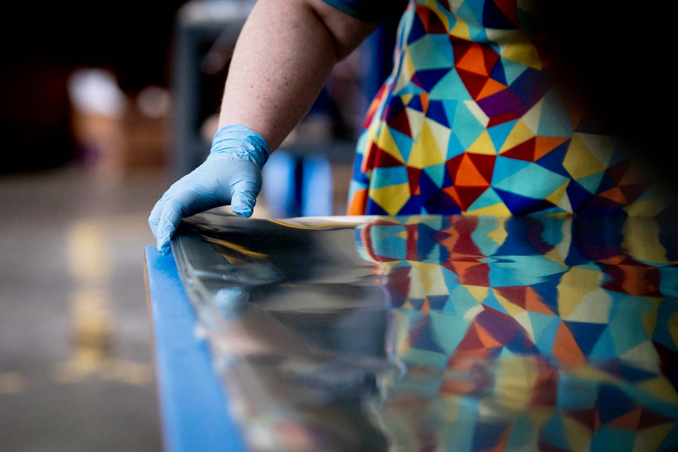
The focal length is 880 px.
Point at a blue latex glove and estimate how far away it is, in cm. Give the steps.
Location: (214, 182)
Endpoints: (154, 235), (264, 139)
Apparent span = sqrt((264 - 154)^2 + (235 - 139)^2) = 146 px
True span: about 18.0 cm
Distance from the camera = focal length * true span / apparent span = 880 * 18.0 / 146 = 108.5 cm
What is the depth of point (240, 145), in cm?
114.5
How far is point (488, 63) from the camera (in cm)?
122.0
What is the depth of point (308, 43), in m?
1.244
